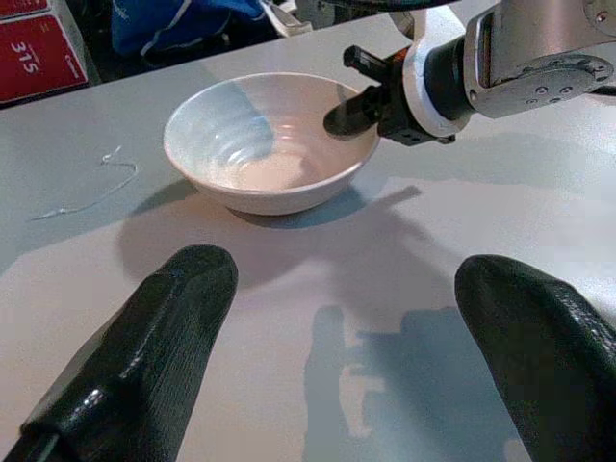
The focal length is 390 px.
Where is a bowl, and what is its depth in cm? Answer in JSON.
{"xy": [271, 140], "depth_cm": 35.9}
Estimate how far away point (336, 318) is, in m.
0.24
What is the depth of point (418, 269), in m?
0.26
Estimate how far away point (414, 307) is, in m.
0.24
